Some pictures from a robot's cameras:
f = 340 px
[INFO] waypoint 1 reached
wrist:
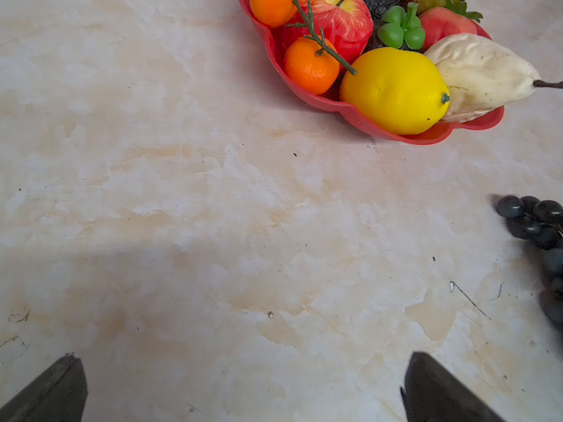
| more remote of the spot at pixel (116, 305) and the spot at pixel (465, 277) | The spot at pixel (465, 277). |
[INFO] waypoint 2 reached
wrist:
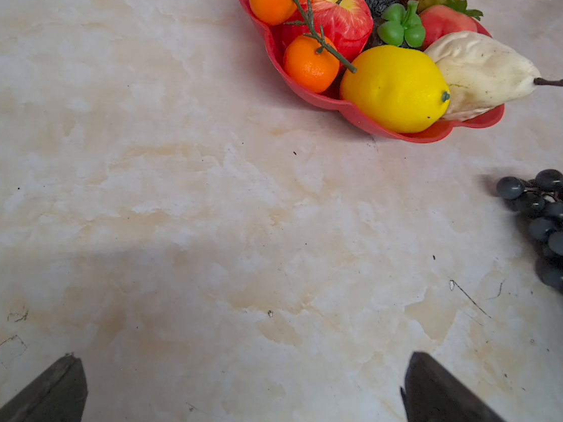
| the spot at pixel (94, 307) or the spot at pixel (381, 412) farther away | The spot at pixel (381, 412). |
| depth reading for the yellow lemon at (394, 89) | 0.244 m. |
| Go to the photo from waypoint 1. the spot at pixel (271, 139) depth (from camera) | 0.275 m. |
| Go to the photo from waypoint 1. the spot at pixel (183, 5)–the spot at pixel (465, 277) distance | 0.332 m. |
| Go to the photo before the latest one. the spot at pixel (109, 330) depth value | 0.182 m. |
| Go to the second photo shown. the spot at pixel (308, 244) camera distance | 0.246 m. |
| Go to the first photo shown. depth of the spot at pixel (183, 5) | 0.309 m. |
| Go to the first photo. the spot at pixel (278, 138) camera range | 0.278 m. |
